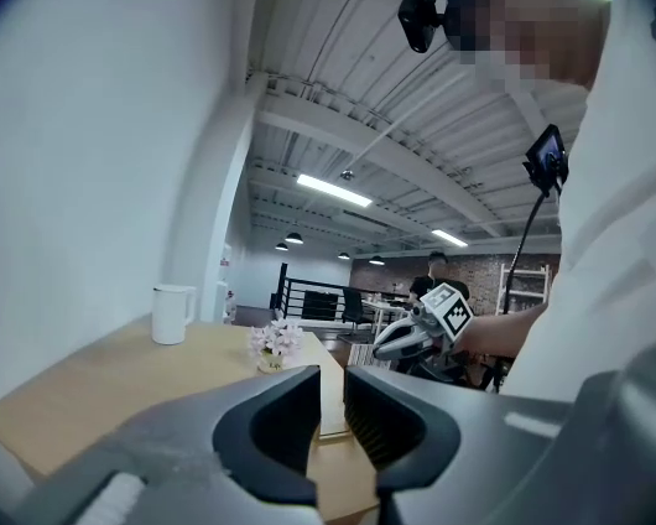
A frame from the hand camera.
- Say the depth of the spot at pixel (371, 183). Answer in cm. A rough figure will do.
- Maybe 304 centimeters.
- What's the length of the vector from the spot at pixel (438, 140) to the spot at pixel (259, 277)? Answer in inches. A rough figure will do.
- They're about 171 inches apart.
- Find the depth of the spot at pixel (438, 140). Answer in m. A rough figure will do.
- I'd say 1.88 meters.
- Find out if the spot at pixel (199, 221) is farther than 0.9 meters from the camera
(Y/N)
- Y
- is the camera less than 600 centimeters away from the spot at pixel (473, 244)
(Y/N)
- Y
